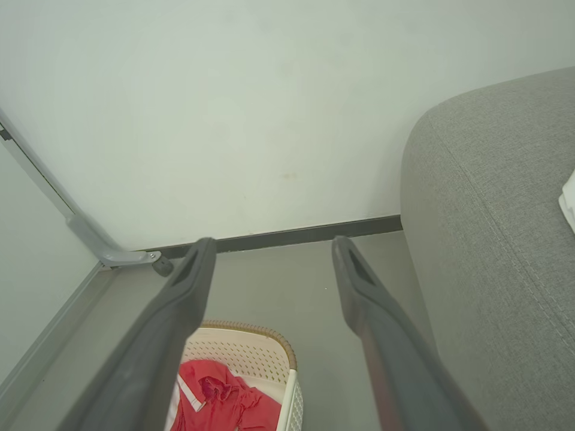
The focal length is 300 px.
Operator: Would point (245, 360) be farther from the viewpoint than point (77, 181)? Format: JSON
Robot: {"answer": false}
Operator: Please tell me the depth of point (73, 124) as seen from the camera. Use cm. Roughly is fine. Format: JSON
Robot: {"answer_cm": 65}
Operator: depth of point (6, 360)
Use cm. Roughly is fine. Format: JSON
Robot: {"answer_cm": 57}
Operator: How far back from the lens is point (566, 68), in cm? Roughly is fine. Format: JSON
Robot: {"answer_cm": 42}
